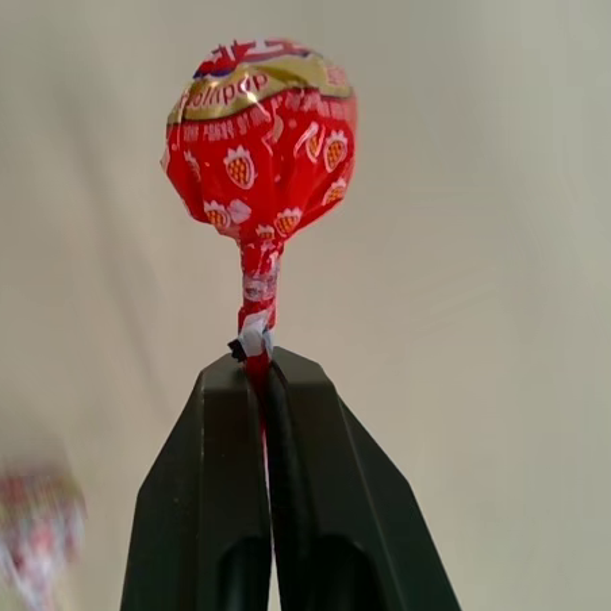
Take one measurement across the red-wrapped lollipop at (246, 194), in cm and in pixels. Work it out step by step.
Real size ≈ 2.8 cm
Edge pixels: (164, 157), (310, 223)
Apparent size = √((310 − 164)² + (223 − 157)²) = 160 px
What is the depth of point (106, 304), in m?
0.162
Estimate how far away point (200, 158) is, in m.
0.088
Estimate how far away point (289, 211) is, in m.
0.088
